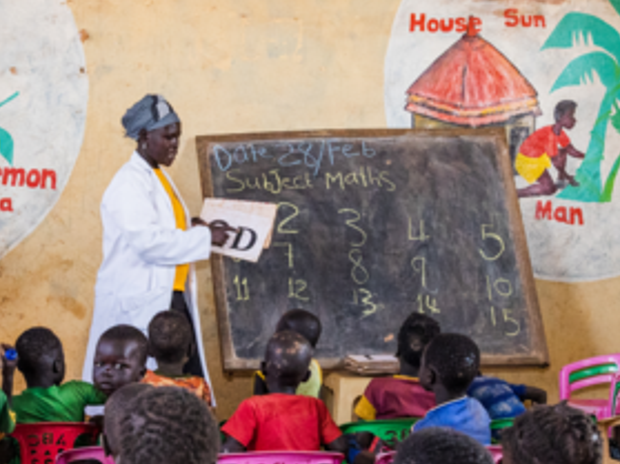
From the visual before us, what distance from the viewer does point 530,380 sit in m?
6.92

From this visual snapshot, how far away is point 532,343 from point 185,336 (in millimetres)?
2991

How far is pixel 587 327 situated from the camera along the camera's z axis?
23.3 feet

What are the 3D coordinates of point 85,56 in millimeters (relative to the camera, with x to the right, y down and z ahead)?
(-1300, -1014, 6508)

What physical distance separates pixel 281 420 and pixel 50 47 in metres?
3.54

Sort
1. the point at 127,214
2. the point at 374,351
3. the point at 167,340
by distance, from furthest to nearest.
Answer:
1. the point at 374,351
2. the point at 127,214
3. the point at 167,340

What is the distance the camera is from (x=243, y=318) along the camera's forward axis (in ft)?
20.1

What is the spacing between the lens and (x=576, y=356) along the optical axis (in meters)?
7.08

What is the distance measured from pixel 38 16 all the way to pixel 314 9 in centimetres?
162

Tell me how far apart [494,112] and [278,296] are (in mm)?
1824

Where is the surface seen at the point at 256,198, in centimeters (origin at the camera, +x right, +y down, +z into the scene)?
(-31, -19, 641)

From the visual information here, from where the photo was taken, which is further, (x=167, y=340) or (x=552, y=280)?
(x=552, y=280)

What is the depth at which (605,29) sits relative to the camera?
7153mm

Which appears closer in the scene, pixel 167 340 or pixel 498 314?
pixel 167 340

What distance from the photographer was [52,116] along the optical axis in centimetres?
644

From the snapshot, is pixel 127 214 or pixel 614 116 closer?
pixel 127 214

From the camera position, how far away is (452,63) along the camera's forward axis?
698cm

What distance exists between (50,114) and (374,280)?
6.86 ft

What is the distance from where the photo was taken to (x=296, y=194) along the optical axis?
6.48 metres

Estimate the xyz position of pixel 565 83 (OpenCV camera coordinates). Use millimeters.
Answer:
(1545, -899, 7085)

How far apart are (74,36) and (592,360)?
3382 millimetres

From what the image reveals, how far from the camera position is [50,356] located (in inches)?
162

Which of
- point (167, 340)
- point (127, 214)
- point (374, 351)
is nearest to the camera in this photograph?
point (167, 340)
